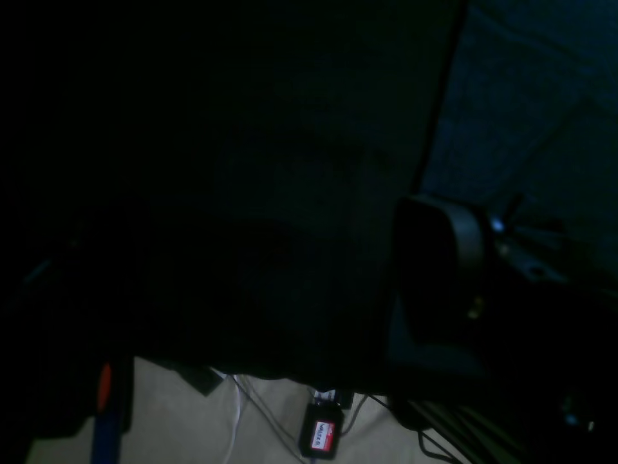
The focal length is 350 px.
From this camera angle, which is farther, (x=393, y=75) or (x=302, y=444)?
(x=302, y=444)

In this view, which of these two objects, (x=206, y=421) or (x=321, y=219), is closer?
(x=321, y=219)

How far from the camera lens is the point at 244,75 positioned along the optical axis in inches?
8.26

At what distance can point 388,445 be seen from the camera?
3.539 feet

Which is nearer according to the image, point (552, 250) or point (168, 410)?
point (552, 250)

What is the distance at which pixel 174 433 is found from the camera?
0.918 meters

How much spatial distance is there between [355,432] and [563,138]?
1.033 meters

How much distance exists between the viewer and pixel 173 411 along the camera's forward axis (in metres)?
0.914

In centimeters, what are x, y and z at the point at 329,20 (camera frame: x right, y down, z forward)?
(1.3, -13.4, 22.4)

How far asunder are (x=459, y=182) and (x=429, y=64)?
0.081m

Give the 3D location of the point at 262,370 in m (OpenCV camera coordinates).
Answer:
(-0.029, 0.084, 0.209)

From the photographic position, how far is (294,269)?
0.708 feet

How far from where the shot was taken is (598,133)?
279mm

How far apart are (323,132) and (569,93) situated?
19.3 cm

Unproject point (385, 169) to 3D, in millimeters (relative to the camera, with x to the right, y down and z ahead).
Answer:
(49, -40, 232)

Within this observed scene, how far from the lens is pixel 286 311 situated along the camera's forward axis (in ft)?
0.703

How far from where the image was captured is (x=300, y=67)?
219mm

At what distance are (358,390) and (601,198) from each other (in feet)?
0.764

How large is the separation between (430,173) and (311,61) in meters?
0.106

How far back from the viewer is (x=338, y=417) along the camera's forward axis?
39.75 inches

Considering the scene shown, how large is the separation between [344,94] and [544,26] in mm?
166
